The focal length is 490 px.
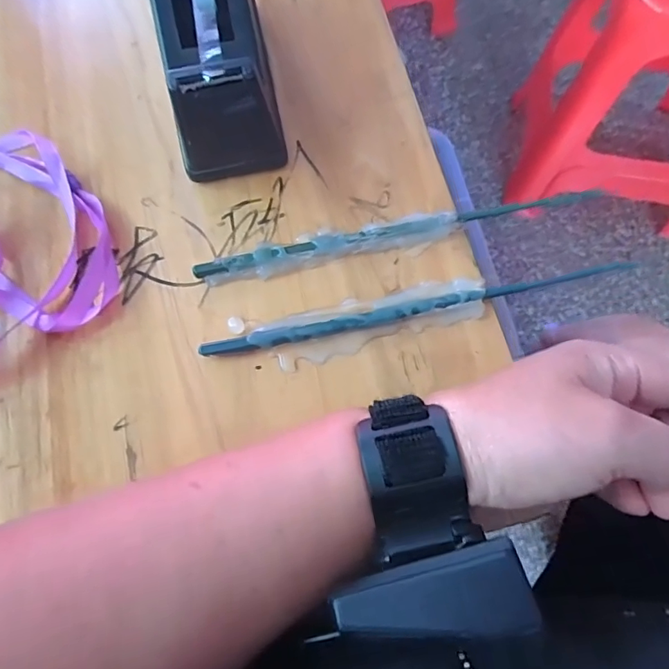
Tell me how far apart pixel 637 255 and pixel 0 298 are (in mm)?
1140

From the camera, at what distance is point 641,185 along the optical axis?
0.935 m

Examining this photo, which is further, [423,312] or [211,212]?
[211,212]

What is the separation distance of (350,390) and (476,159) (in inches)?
41.36

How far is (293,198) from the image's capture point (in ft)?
0.968

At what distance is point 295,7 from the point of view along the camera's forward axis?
34.6 centimetres

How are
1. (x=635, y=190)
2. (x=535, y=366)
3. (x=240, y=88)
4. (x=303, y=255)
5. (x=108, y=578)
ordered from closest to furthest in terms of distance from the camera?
(x=108, y=578) < (x=535, y=366) < (x=240, y=88) < (x=303, y=255) < (x=635, y=190)

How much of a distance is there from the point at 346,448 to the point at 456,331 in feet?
0.361

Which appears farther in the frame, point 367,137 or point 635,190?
point 635,190

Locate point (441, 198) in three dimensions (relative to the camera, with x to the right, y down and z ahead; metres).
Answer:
(0.064, -0.081, 0.294)

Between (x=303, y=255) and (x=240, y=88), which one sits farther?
(x=303, y=255)

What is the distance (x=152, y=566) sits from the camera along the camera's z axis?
0.163 m

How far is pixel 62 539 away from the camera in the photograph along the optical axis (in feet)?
0.568

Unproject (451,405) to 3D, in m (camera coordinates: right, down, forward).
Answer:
(0.045, 0.027, 0.190)

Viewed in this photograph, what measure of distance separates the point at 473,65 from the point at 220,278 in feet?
4.147

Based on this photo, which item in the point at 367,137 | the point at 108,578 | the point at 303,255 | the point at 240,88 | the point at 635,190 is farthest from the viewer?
the point at 635,190

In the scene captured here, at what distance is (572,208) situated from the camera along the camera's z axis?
1.094 m

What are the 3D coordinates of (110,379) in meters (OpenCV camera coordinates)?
(-0.119, 0.024, 0.262)

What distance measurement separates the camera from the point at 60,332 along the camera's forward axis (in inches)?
10.53

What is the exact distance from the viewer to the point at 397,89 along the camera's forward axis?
1.050 feet

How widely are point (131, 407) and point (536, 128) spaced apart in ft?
3.434

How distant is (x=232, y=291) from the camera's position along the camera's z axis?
274mm

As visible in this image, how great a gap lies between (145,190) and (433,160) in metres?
0.177
